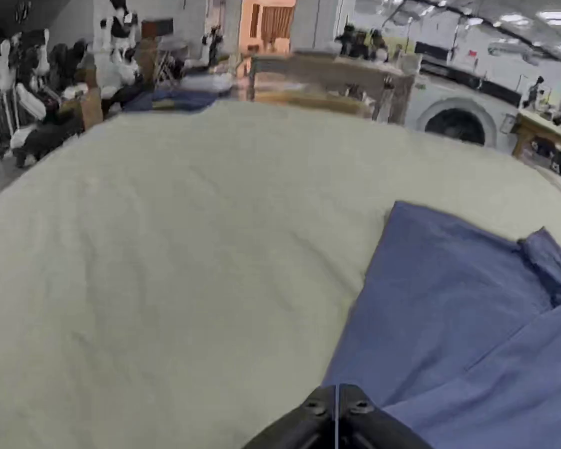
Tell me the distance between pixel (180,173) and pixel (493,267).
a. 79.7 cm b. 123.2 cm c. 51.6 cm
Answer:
c.
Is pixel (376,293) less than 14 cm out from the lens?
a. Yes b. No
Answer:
b.
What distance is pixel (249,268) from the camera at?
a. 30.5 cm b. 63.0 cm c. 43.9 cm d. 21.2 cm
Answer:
a.
